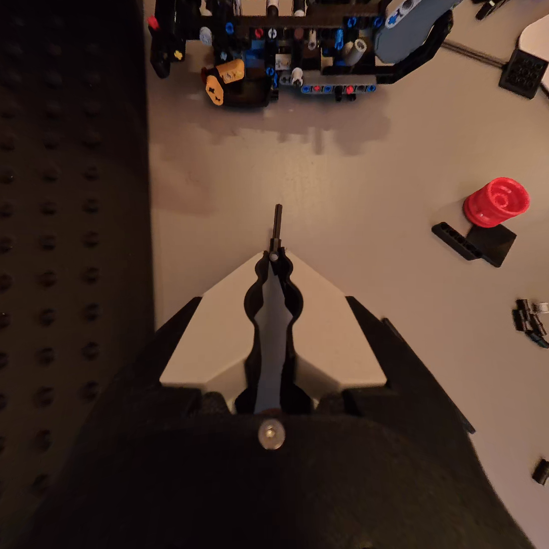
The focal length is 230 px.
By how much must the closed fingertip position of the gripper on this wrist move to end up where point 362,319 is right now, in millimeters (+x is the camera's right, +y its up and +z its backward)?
(32, -31, 68)

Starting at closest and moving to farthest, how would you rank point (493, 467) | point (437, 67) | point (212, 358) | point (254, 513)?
1. point (254, 513)
2. point (212, 358)
3. point (493, 467)
4. point (437, 67)

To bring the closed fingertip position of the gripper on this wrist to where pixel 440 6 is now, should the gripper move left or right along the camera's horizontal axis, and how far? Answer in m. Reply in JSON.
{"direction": "right", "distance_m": 0.094}

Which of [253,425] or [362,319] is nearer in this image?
[253,425]

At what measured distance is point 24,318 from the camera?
0.130 metres

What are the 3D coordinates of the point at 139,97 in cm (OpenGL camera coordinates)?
(-9.8, 12.9, -16.7)

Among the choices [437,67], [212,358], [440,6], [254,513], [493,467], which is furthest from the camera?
[437,67]

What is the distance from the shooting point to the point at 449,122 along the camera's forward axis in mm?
196

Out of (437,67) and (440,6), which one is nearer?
(440,6)

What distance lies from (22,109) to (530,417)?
1.319ft

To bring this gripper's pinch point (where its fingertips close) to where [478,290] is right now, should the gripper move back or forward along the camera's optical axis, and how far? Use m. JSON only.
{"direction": "forward", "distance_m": 0.024}

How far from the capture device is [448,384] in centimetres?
16.5

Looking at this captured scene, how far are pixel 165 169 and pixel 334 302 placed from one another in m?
0.159

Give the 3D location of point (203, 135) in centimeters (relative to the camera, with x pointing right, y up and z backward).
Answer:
(-5.4, 10.7, -17.7)

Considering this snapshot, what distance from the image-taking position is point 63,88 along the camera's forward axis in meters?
0.151

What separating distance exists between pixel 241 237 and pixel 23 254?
0.128 m

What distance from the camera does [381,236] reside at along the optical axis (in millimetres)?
177

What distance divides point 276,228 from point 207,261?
0.055 metres

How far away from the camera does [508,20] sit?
21.6cm

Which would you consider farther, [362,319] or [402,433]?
[362,319]

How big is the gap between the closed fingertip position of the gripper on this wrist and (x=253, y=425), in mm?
113

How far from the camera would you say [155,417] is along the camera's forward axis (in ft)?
0.182

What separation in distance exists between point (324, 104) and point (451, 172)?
4.66 inches

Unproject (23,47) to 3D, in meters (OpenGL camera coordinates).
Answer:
(-0.166, 0.150, -0.152)

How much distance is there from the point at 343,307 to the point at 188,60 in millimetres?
229

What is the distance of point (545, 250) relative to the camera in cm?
18.5

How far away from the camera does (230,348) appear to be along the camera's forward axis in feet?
0.239
